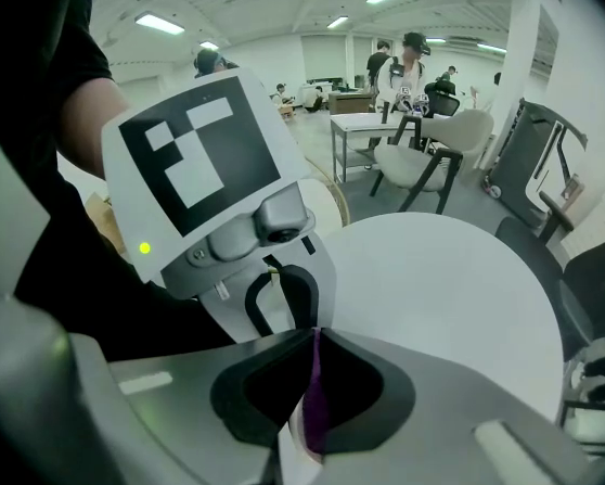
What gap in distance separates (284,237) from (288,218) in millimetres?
14

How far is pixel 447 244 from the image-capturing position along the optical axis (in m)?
0.199

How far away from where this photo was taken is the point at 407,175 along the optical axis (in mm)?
651

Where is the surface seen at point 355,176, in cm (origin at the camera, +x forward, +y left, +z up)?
(141.9, -47.8, 61.9)

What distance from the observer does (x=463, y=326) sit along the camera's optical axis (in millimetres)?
133

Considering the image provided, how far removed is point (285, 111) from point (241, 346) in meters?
4.443

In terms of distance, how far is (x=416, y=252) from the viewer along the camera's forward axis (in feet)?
0.677

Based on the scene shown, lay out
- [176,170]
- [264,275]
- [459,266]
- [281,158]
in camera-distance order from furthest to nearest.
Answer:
[459,266]
[264,275]
[281,158]
[176,170]

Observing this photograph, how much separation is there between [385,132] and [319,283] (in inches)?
54.81

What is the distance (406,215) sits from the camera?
0.810ft

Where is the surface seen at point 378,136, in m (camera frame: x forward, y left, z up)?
(1.059, -0.567, 0.825)

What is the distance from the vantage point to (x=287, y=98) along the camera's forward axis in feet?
11.031

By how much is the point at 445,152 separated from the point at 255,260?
0.767 metres

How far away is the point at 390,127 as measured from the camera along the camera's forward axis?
0.990 metres

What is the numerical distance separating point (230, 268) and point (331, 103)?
343.4cm

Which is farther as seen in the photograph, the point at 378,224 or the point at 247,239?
the point at 378,224

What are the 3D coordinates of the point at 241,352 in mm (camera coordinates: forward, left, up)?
(54, 24, -41)

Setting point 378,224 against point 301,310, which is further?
point 378,224

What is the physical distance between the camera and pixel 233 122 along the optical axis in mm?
72

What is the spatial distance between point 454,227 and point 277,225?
0.966 feet

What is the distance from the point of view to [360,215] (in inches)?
43.82

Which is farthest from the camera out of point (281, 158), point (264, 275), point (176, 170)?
point (264, 275)

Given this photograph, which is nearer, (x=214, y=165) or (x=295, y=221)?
(x=214, y=165)
